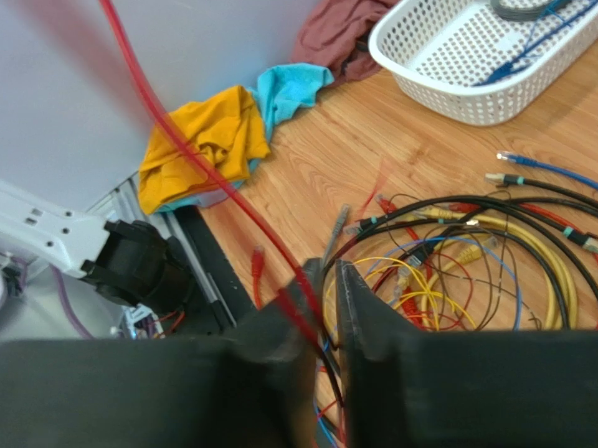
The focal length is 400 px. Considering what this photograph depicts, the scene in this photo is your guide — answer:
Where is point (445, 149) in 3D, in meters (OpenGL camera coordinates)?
(0.189, 0.097, -0.502)

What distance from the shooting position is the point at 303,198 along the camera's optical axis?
0.565 m

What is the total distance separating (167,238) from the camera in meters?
0.643

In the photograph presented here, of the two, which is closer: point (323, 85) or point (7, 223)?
point (7, 223)

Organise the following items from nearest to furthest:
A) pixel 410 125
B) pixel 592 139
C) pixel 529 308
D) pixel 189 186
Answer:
pixel 529 308 → pixel 592 139 → pixel 410 125 → pixel 189 186

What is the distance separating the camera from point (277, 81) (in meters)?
0.693

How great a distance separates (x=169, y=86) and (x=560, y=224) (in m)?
0.623

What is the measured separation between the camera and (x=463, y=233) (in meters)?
0.428

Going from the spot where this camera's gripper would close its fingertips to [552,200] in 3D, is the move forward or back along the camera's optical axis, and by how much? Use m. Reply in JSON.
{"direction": "forward", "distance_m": 0.251}

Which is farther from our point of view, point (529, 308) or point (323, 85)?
point (323, 85)

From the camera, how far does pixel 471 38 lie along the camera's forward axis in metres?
0.574

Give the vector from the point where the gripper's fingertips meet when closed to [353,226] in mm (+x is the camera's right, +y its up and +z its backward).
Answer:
(56, 14, -344)

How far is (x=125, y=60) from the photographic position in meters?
0.645

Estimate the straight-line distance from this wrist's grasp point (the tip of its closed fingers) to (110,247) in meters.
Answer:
0.369

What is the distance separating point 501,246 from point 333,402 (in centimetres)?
23.9

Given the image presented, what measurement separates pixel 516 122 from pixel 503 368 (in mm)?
531

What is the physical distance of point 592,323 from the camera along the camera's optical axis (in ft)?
1.109

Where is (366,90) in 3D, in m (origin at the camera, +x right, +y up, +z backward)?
(0.107, 0.210, -0.622)

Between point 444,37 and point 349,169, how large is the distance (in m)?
0.264

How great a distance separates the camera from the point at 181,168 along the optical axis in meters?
0.630

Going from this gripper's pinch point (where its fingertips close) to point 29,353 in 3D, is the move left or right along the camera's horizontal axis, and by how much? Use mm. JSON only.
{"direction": "left", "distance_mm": 35}

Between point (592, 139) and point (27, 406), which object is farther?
point (592, 139)

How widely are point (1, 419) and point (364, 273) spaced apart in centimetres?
44.3

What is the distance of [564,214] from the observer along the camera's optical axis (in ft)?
1.301

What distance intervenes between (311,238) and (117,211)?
39.4cm

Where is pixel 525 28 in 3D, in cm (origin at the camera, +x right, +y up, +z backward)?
(32.1, 27.8, -53.9)

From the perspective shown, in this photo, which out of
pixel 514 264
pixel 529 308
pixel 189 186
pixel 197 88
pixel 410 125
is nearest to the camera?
pixel 529 308
